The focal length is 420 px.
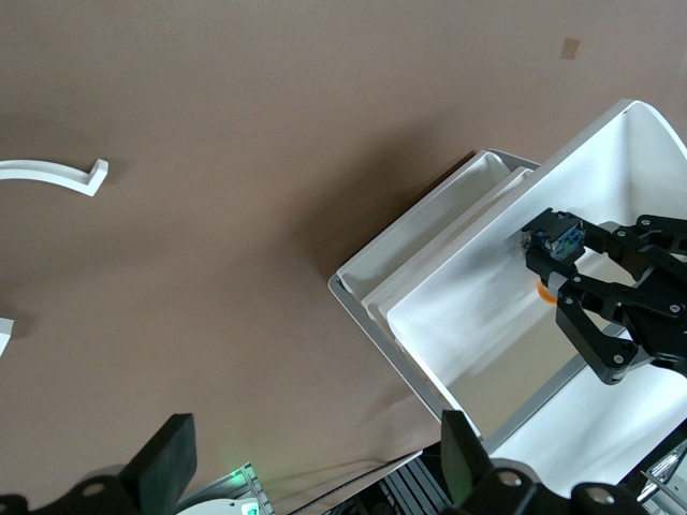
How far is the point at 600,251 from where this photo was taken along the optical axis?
1.048 feet

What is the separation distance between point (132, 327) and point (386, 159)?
33.2cm

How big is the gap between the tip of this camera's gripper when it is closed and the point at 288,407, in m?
0.462

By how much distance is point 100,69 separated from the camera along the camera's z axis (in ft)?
1.050

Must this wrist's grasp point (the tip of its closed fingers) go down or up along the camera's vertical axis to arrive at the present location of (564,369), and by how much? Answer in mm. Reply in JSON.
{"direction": "down", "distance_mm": 22}

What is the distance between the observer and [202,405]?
521 mm

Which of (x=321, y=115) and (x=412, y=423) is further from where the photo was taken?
(x=412, y=423)

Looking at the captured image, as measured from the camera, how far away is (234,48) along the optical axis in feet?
1.169

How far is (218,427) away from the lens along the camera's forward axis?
0.551 metres

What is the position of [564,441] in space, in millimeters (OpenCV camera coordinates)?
(193, 159, 366)

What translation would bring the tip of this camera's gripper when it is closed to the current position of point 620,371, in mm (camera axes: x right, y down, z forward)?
(179, 5, 90)

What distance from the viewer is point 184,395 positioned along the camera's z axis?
50.1 cm

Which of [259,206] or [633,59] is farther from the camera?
[633,59]

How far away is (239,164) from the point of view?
1.329 feet

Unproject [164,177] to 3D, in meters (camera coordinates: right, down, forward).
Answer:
(-0.166, -0.077, 0.378)

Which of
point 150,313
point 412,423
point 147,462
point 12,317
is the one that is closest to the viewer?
point 147,462

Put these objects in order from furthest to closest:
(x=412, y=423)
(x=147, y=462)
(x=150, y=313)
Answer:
(x=412, y=423) > (x=150, y=313) > (x=147, y=462)

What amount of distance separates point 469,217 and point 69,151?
38.8 centimetres

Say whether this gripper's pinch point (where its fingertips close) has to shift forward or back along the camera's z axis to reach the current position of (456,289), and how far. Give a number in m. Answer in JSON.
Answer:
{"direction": "forward", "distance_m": 0.164}

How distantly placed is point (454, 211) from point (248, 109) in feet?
0.922

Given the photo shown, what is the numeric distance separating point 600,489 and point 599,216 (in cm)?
32.6

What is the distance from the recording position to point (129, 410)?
474 mm

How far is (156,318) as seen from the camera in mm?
438

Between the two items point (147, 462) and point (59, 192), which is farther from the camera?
point (59, 192)

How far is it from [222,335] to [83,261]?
16.9 centimetres

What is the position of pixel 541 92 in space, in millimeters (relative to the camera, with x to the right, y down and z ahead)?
(256, -223, 544)

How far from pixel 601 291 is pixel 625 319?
0.022 metres
